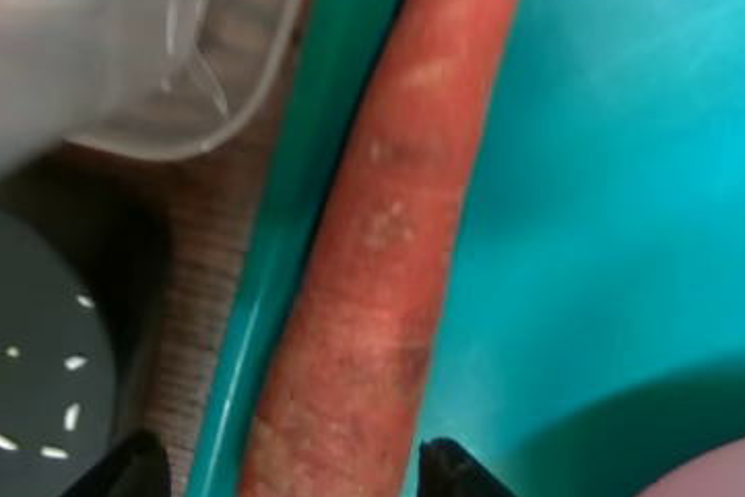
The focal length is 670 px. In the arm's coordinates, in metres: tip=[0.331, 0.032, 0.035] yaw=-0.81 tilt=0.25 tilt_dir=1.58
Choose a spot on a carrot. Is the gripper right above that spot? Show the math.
Carrot: at (345, 380)
Spot straight below the gripper: (304, 413)
Gap right in the image ≈ 0.006 m
Gap up in the image ≈ 0.007 m
Image right, in the arm's axes = (cos(yaw), sin(yaw)) = (cos(-0.81), sin(-0.81)) = (0.689, -0.724)
Image up, in the arm's axes = (-sin(yaw), cos(yaw)) = (0.724, 0.689)
Move = gap right · image right + gap up · image up = 0.006 · (0.689, -0.724) + 0.007 · (0.724, 0.689) = (0.009, 0.000) m
Goal = tip + move = (0.331, 0.032) + (0.009, 0.000) = (0.340, 0.032) m
Distance to move = √(0.009² + 0.000²) = 0.009 m
Lined up (within 0.02 m)? 0.009 < 0.02, so yes
